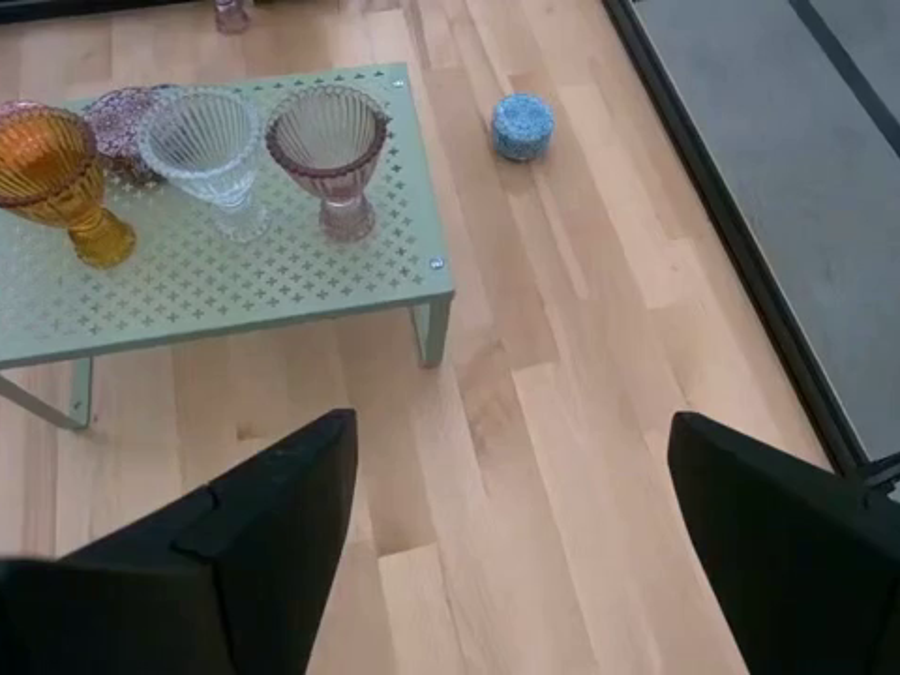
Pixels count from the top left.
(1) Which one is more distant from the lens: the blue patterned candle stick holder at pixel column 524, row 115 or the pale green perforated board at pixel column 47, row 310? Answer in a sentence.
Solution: Between the blue patterned candle stick holder at pixel column 524, row 115 and the pale green perforated board at pixel column 47, row 310, the greater distance from the camera belongs to the blue patterned candle stick holder.
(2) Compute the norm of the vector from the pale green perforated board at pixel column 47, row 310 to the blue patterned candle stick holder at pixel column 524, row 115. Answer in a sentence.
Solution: Measured point to point, the pale green perforated board at pixel column 47, row 310 and the blue patterned candle stick holder at pixel column 524, row 115 are 442 millimeters apart.
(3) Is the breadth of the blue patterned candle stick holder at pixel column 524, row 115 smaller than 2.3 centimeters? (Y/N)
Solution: N
